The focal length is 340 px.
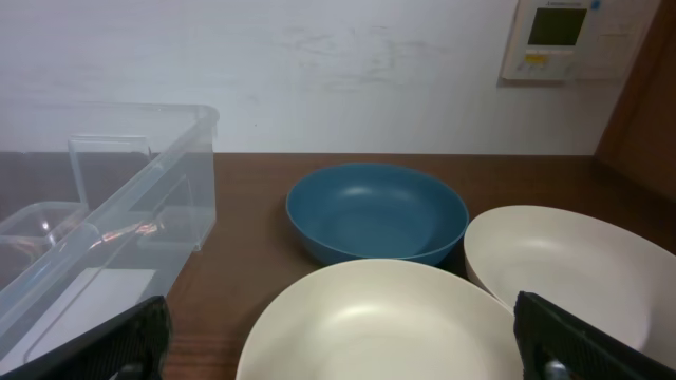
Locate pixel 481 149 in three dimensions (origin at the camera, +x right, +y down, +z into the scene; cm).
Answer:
(27.4, -7.4, 64.1)

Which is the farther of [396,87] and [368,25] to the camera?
[396,87]

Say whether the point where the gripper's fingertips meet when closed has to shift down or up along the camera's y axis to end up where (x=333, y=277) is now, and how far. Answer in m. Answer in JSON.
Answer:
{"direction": "down", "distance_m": 0.039}

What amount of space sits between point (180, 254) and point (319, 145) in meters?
0.342

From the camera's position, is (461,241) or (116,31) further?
(116,31)

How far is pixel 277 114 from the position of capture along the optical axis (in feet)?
1.940

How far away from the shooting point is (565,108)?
609 mm

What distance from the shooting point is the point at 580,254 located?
37.1cm

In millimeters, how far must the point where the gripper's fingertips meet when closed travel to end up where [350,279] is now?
199

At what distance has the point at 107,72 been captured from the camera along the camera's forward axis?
544 millimetres

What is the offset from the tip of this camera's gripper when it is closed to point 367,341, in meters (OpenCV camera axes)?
(0.026, 0.090, 0.184)

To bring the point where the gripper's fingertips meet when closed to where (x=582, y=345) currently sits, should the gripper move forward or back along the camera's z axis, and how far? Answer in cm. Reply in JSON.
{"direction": "back", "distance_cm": 2.6}

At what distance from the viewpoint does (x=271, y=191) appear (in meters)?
0.499

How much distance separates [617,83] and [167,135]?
28.48 inches

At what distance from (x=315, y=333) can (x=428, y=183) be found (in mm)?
240

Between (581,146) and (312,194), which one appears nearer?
(312,194)

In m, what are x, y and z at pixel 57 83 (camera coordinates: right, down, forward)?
(-0.448, -0.169, 0.548)

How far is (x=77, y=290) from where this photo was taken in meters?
0.203

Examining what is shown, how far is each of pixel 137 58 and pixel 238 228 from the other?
1.116 ft

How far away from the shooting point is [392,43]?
543 millimetres

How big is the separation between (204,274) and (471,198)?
1.224ft

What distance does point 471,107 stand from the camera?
23.65 inches

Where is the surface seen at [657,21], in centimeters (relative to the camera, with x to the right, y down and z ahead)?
(51.0, -26.4, 53.9)

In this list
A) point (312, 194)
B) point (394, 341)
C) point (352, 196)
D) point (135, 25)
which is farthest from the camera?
point (135, 25)

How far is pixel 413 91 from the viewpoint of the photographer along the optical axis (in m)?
0.582

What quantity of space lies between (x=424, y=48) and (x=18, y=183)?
1.939 feet

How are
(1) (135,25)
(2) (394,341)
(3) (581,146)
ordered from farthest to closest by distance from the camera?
(3) (581,146) > (1) (135,25) > (2) (394,341)
